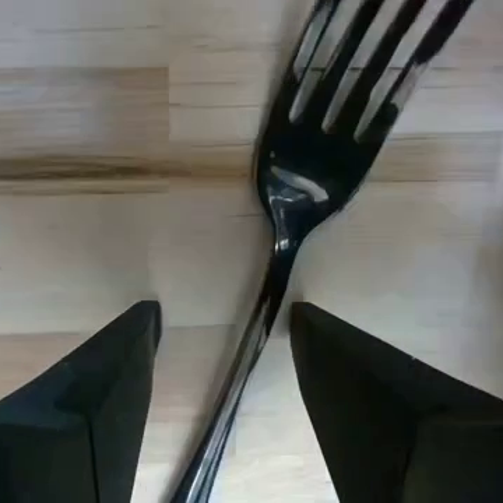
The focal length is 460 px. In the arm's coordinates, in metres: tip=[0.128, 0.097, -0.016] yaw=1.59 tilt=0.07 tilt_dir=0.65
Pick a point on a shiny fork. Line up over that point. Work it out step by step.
Shiny fork: at (282, 239)
Spot straight below the gripper: (229, 322)
Offset right in the picture ≈ 0.010 m
Offset up in the picture ≈ 0.024 m
Picture right, in the arm's axes = (cos(yaw), sin(yaw)) = (cos(1.59), sin(1.59)) = (-0.019, 1.000)
Picture up, in the arm's axes = (-sin(yaw), cos(yaw)) = (-1.000, -0.019)
Move = offset right × picture right + offset up × picture up = 0.010 × (-0.019, 1.000) + 0.024 × (-1.000, -0.019) = (-0.024, 0.010) m
New position = tip + move = (0.128, 0.097) + (-0.024, 0.010) = (0.104, 0.107) m
Distance to move = √((-0.024)² + 0.010²) = 0.026 m
Lined up already (within 0.02 m)? 0.026 ≥ 0.02, so no
